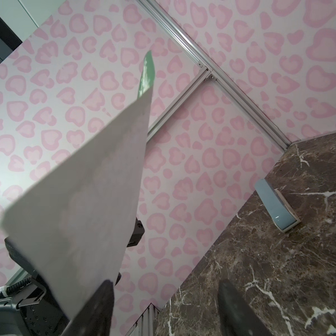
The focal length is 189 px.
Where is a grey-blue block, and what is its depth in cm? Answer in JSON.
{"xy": [275, 203], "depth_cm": 40.2}
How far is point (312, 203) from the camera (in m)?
0.392
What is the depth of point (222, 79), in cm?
70.3
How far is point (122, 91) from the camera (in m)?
0.703
